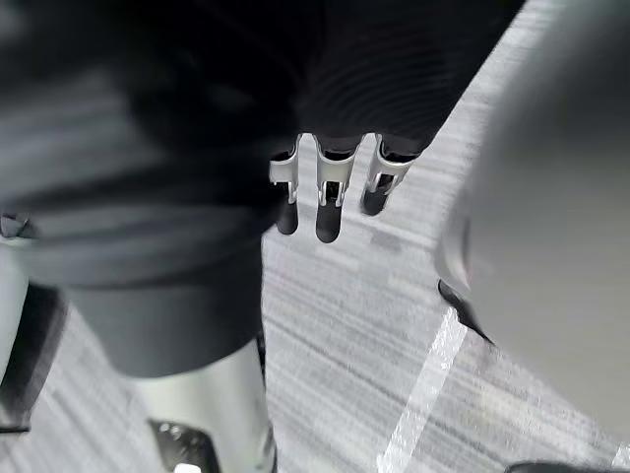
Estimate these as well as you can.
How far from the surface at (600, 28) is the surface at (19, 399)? Roughly 1525 millimetres in a straight line.
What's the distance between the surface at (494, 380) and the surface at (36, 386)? Around 1312 millimetres, point to point.
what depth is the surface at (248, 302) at Its depth is about 66 millimetres.
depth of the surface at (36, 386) It's about 972 millimetres away.
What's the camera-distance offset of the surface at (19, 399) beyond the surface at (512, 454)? 578 millimetres.
